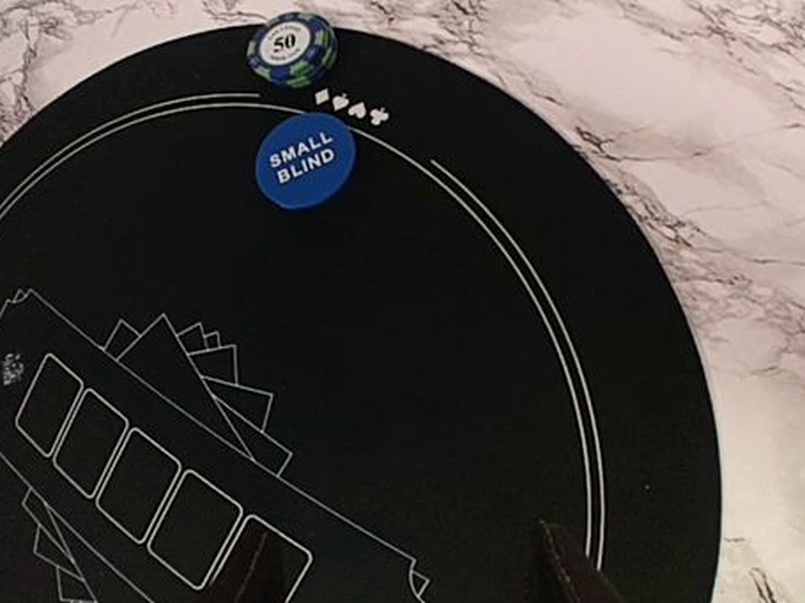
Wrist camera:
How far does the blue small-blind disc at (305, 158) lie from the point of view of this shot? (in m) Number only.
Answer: 0.28
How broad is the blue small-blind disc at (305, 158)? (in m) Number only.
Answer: 0.05
